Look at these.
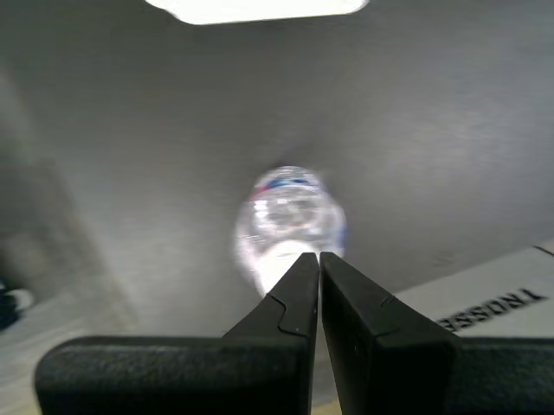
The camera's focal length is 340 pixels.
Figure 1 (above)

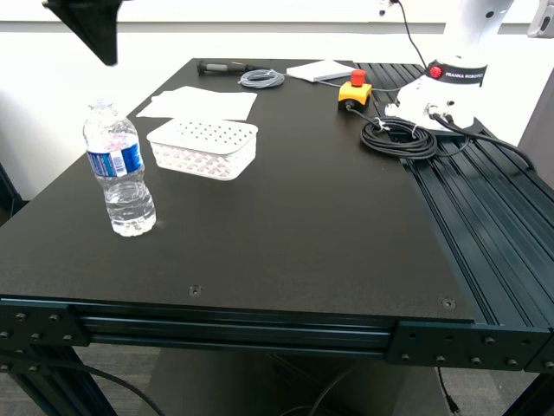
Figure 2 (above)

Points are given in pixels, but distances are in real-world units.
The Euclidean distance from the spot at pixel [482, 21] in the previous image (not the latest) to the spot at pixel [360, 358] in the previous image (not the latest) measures 351 mm.
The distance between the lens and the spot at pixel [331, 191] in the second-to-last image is 337 mm.
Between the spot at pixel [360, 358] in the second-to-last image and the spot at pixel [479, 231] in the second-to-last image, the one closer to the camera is the spot at pixel [360, 358] in the second-to-last image.
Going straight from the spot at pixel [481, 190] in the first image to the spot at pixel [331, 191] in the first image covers 152 mm.
